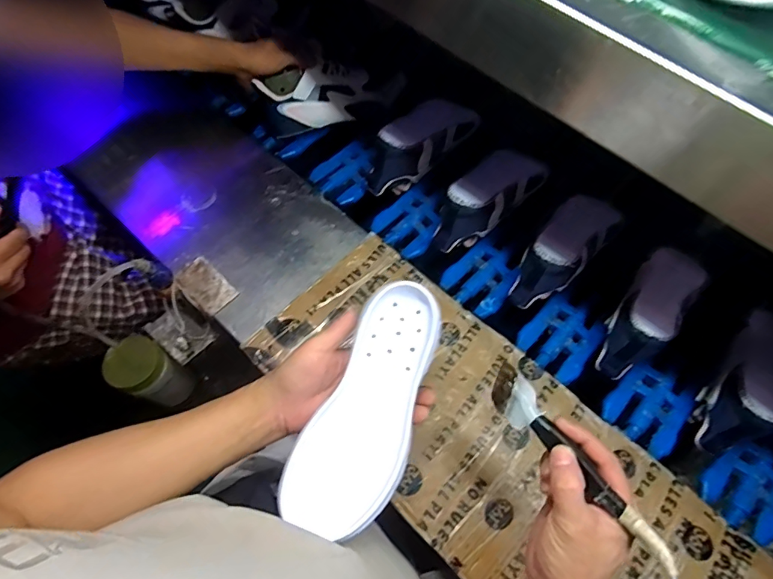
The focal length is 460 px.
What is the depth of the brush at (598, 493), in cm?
35.8
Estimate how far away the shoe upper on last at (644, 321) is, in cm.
61.2
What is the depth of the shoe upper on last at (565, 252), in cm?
65.0
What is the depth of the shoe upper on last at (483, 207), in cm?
68.7
